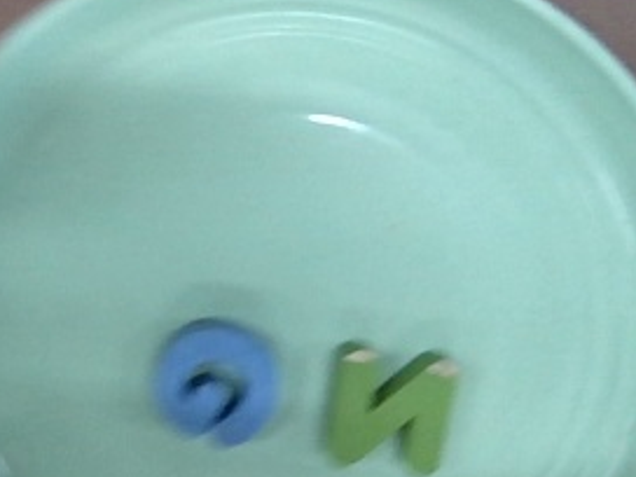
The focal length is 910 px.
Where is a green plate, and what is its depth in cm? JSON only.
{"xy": [314, 136], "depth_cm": 21.4}
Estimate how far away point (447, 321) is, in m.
0.222
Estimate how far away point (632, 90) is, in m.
0.192
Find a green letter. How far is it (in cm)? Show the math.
Position in the image: (368, 410)
Edges: (330, 400), (448, 415)
Size in the image = √((448 - 330)² + (415 - 400)²) = 119 px
Real size ≈ 2.9 cm
Depth = focal length × real size / size in the image = 910 × 2.9 / 119 = 22.2 cm
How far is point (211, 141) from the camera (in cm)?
21.5
